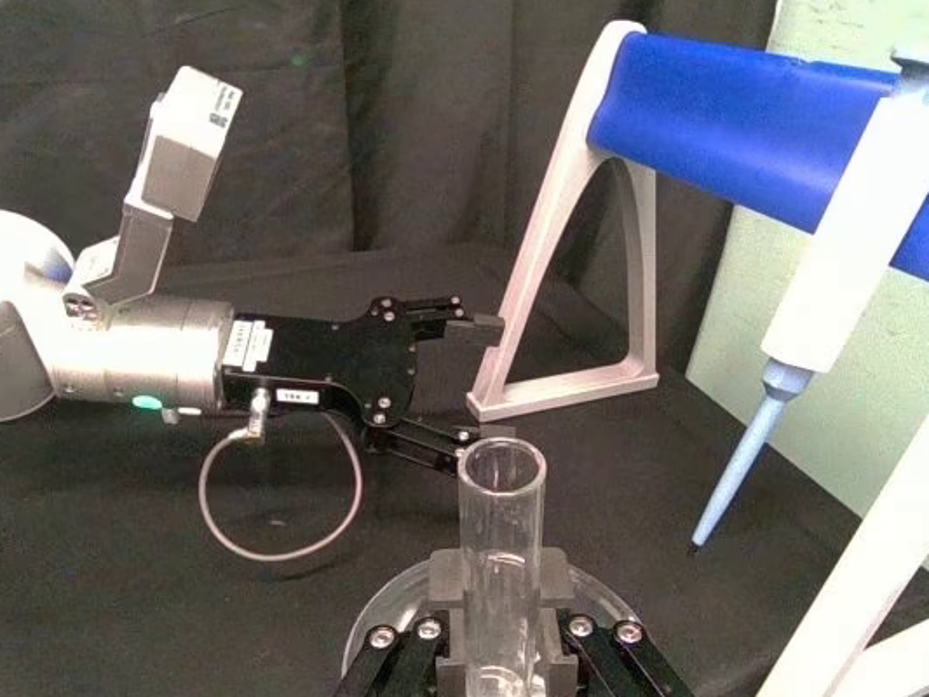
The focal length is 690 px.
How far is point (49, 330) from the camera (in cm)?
31.9
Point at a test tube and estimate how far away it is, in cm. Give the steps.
Pixel: (501, 467)
Endpoints: (464, 574), (539, 574)
Size in the image = 539 − 464 = 75 px
Actual size ≈ 1.5 cm
Distance = focal length × actual size / size in the image = 690 × 1.5 / 75 = 13.8 cm
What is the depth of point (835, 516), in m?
0.45
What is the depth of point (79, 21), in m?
0.62
